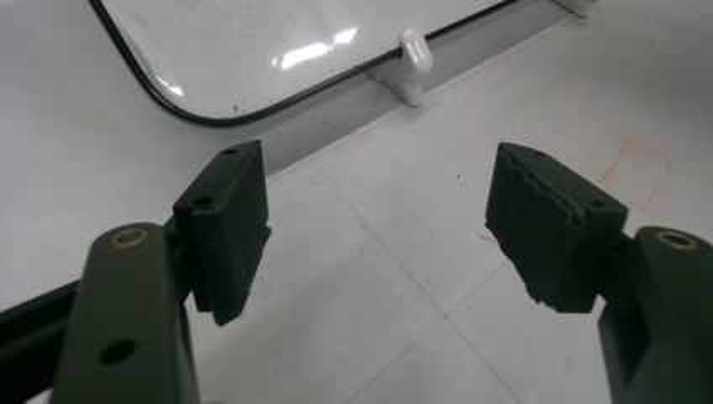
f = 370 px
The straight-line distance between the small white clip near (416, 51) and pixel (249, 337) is 15 centimetres.
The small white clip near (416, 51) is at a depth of 18 centimetres.
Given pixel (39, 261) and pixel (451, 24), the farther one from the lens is pixel (451, 24).
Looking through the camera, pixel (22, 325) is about 7 centimetres away.
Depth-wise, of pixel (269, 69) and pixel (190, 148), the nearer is pixel (269, 69).
